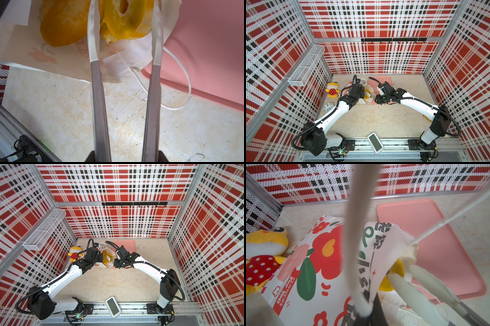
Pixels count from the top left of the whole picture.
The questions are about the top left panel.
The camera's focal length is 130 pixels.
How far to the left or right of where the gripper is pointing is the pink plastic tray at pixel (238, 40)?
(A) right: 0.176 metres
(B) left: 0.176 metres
(A)
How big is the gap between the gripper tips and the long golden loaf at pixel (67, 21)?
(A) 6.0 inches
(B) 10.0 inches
(A)
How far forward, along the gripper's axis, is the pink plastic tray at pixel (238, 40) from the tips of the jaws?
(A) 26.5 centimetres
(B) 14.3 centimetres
(B)
